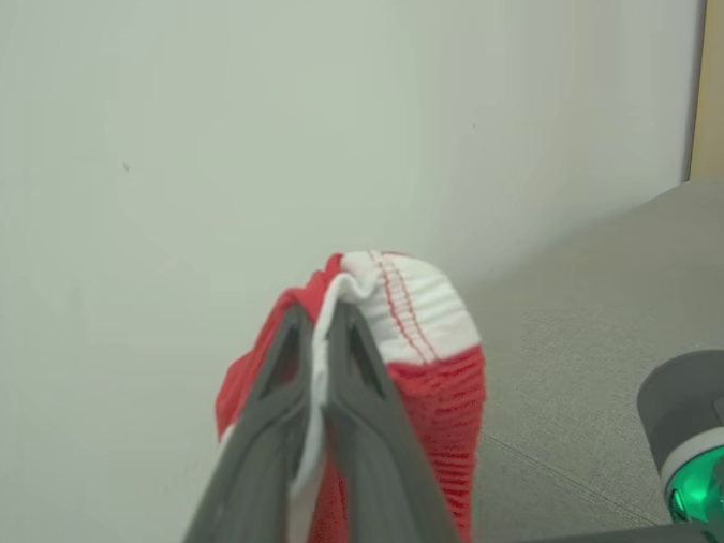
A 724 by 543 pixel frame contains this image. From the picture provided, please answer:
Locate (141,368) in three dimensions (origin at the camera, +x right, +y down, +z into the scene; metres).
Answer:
(-0.251, 0.111, 0.566)

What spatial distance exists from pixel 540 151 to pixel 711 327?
0.51 meters

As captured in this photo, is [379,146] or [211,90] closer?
[211,90]

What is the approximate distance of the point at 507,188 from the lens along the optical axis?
0.97 metres

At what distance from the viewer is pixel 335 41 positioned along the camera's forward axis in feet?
2.18

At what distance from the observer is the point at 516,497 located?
45.4cm

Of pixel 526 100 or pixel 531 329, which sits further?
pixel 526 100

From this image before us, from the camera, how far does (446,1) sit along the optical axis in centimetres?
77.6

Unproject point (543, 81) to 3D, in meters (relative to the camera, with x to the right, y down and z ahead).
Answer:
(0.326, -0.342, 0.975)

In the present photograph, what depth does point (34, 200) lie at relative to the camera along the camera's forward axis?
1.539ft

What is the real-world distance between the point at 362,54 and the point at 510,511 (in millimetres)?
569

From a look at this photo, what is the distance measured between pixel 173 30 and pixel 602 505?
596 mm

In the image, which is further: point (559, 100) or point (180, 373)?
point (559, 100)

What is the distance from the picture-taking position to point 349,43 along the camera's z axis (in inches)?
26.75

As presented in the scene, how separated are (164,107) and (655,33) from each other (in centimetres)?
115.1

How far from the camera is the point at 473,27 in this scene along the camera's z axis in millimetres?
829

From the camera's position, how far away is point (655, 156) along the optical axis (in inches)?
52.98

